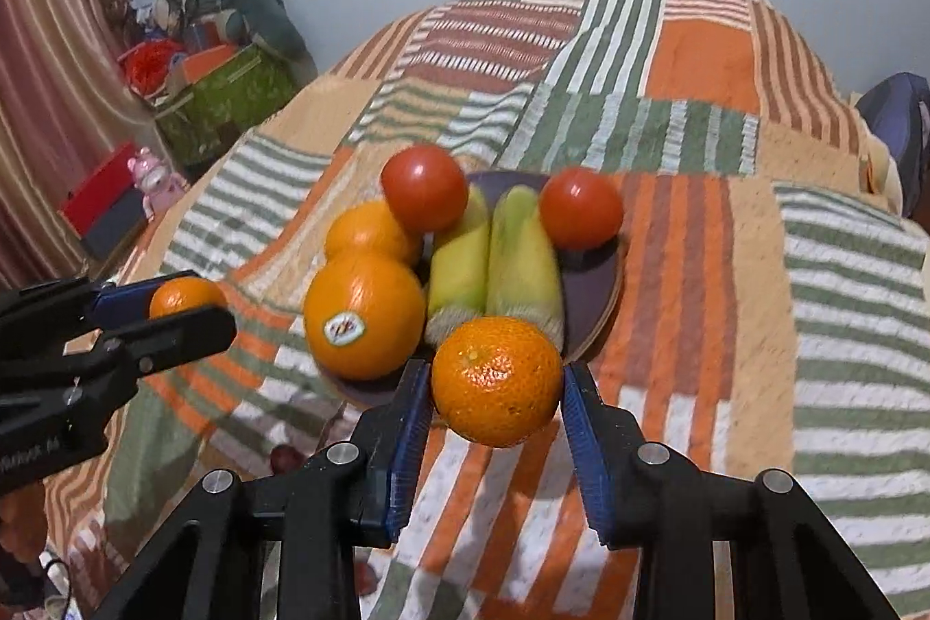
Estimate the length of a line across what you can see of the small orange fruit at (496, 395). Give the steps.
True span ≈ 3.5 cm
Edge pixels: (496, 317), (496, 446)
Span in pixels = 446 − 317 = 129 px
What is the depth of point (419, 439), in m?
0.090
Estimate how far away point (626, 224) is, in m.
0.256
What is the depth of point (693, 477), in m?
0.065
